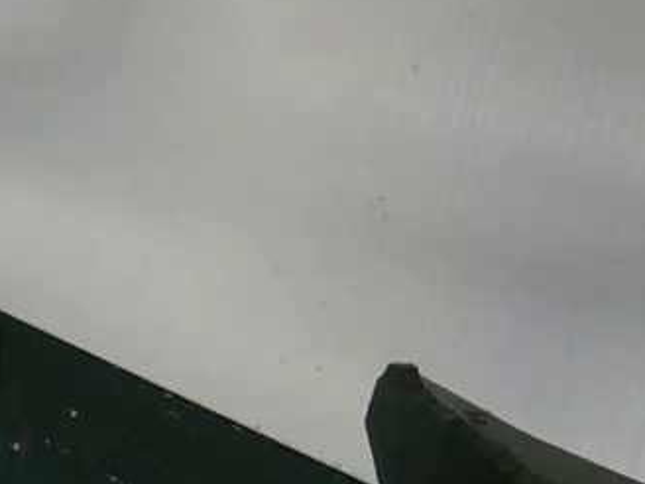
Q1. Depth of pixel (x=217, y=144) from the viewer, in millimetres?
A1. 402 millimetres

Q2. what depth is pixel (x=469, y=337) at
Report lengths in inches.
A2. 13.7 inches

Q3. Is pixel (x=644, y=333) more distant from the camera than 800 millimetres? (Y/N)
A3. N

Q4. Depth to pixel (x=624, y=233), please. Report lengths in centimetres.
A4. 31.7 centimetres

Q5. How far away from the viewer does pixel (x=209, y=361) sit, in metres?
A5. 0.416 metres

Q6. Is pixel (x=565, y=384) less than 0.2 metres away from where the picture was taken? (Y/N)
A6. N

